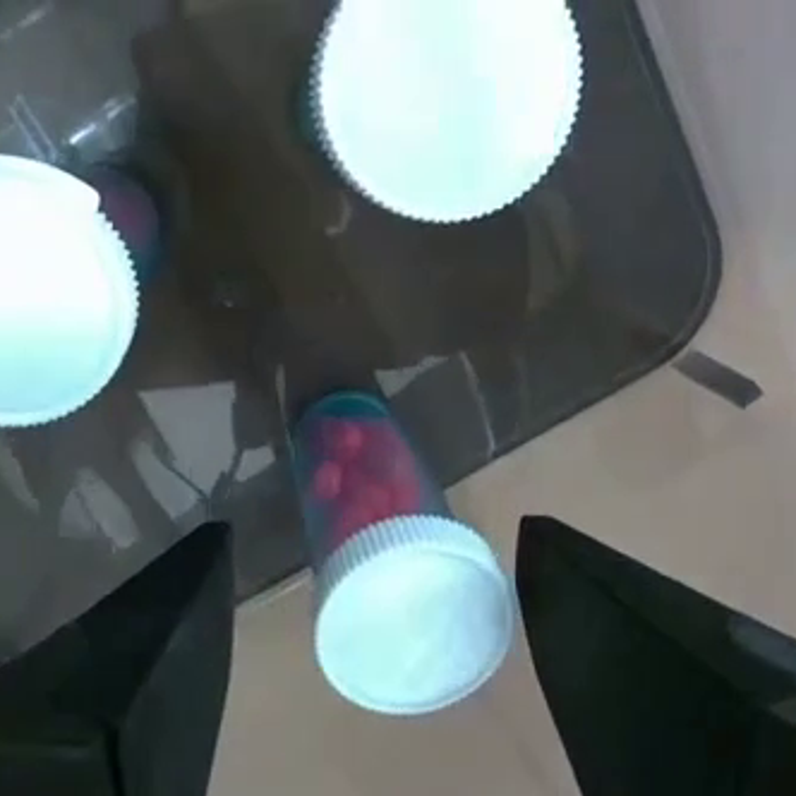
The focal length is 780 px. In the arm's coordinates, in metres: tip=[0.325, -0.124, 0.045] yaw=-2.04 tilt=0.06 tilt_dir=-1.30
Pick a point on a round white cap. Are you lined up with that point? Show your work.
Round white cap: at (449, 75)
Spot straight below the gripper: (392, 560)
Gap right in the picture ~ 0.002 m
Gap up in the picture ~ 0.060 m
Picture right, in the arm's axes = (cos(yaw), sin(yaw)) = (cos(-2.04), sin(-2.04)) = (-0.452, -0.892)
Picture up, in the arm's axes = (-sin(yaw), cos(yaw)) = (0.892, -0.452)
Move = gap right * picture right + gap up * picture up = 0.002 * (-0.452, -0.892) + 0.060 * (0.892, -0.452) = (0.053, -0.029) m
New position = tip + move = (0.325, -0.124) + (0.053, -0.029) = (0.378, -0.153) m
Distance to move = sqrt(0.053**2 + (-0.029)**2) = 0.060 m
Lined up (within 0.02 m)? 0.060 >= 0.02, so no
